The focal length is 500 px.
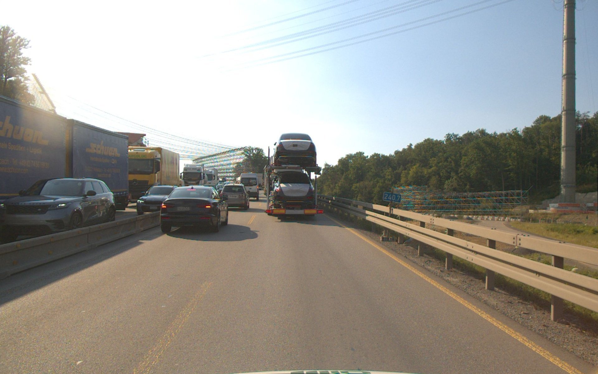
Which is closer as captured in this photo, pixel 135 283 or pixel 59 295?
pixel 59 295

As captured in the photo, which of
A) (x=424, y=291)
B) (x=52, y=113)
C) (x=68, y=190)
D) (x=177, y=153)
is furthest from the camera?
(x=177, y=153)

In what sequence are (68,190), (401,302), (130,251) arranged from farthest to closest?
(68,190) → (130,251) → (401,302)

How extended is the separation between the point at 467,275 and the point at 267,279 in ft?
12.8

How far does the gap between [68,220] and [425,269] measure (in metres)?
9.17

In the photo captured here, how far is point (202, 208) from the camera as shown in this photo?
49.5 feet

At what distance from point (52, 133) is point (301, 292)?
48.8 feet

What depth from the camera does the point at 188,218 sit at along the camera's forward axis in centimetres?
1500

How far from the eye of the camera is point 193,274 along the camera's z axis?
8789mm

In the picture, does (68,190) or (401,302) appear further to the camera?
(68,190)

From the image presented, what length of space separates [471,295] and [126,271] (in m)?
5.81

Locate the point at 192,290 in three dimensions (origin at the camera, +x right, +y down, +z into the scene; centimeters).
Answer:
(-162, 148, 733)

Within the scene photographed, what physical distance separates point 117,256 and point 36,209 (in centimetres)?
358

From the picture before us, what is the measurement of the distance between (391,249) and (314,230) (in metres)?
5.26

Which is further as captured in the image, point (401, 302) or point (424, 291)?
point (424, 291)

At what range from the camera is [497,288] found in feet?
27.4

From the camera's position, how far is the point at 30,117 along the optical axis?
55.2 feet

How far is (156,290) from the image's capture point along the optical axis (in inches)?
287

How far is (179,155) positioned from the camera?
43207 mm

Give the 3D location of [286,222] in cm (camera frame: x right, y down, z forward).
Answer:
(-74, 156, 2110)

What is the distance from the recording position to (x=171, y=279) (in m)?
8.19

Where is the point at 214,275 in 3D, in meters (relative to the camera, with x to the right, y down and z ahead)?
(-1.54, 1.49, 8.59)

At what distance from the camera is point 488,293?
25.0ft
